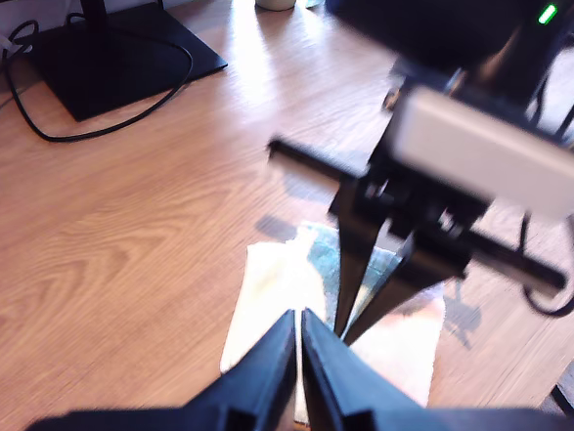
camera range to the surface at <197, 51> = 0.531 m
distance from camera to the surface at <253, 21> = 0.604 m
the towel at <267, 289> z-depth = 0.313 m
